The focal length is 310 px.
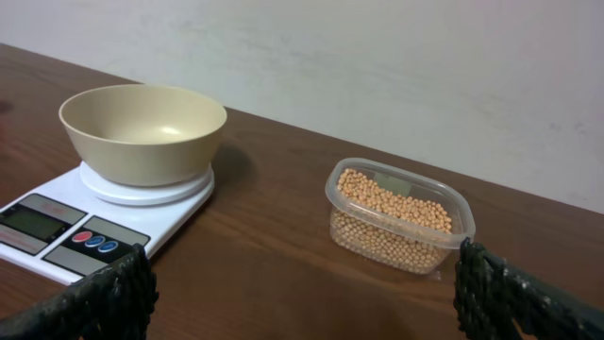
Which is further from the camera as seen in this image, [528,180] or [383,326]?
[528,180]

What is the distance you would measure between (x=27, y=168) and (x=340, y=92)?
1.599 feet

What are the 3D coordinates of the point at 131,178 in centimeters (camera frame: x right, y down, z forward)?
(-16.3, 0.9, 29.6)

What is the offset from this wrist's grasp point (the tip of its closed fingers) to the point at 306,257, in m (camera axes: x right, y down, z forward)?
(0.008, 0.062, 0.238)

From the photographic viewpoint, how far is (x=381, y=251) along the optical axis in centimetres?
33.2

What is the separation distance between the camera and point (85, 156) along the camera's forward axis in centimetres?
28.7

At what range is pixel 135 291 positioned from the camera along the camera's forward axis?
0.087 metres

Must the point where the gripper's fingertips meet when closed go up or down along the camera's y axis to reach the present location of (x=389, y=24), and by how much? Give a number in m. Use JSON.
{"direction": "up", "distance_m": 0.277}

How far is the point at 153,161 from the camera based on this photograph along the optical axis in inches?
11.31

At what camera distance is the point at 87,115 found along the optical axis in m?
0.339

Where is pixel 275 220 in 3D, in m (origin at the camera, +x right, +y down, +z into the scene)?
(-0.029, 0.064, 0.377)

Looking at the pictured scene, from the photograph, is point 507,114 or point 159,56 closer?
point 507,114

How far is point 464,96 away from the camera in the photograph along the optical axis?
0.534m

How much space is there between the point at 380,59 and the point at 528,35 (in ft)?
0.734

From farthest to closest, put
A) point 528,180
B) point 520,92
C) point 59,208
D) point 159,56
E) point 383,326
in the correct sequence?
point 159,56 > point 528,180 > point 520,92 > point 59,208 > point 383,326

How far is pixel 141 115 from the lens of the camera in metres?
0.397

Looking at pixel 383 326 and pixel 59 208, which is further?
pixel 59 208

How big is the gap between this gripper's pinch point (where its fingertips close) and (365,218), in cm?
21.8

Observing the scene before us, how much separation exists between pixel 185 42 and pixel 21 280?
0.503 m

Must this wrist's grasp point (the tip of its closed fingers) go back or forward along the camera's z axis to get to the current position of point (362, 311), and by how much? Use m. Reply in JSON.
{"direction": "forward", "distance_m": 0.193}

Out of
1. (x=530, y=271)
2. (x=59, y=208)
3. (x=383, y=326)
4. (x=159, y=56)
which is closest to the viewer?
(x=383, y=326)

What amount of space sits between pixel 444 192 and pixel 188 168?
0.990 ft

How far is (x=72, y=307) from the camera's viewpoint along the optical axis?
0.067 m

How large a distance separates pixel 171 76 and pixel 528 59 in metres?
0.670

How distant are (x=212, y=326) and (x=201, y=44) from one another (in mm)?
537

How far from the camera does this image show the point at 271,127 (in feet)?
2.002

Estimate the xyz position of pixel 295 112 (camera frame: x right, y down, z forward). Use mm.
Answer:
(-7, -113, 627)
